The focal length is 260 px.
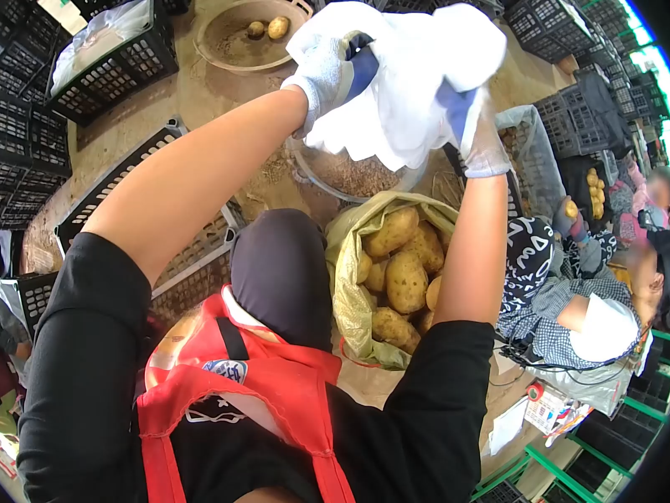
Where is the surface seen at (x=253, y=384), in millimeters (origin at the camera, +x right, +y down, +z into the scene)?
(-90, 153, 256)

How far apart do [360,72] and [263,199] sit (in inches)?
23.26

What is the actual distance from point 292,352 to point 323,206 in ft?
1.648

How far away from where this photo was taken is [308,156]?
0.647 meters

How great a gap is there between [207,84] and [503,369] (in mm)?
1821

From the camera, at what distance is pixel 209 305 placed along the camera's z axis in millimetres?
495

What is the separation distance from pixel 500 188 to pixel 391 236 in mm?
177

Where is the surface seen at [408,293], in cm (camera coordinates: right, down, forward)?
(11.8, 6.7, 40.1)

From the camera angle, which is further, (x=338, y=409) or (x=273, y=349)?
(x=273, y=349)

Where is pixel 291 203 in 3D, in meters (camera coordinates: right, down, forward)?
(-0.132, -0.146, 0.780)

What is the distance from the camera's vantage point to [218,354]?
1.190 ft

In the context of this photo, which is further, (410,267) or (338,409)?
(410,267)

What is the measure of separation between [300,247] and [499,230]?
0.268 meters

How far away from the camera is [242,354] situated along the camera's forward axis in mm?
361

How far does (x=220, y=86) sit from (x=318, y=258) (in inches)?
28.93

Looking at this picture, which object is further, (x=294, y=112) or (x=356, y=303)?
(x=356, y=303)

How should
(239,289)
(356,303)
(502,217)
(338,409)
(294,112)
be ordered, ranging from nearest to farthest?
(294,112), (338,409), (502,217), (356,303), (239,289)

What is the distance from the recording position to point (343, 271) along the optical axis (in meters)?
0.367

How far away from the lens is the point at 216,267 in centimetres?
73.1

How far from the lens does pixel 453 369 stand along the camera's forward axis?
0.233 meters

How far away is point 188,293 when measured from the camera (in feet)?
2.365

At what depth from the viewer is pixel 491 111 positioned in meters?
0.233

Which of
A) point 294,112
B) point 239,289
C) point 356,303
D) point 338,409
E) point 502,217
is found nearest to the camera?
point 294,112
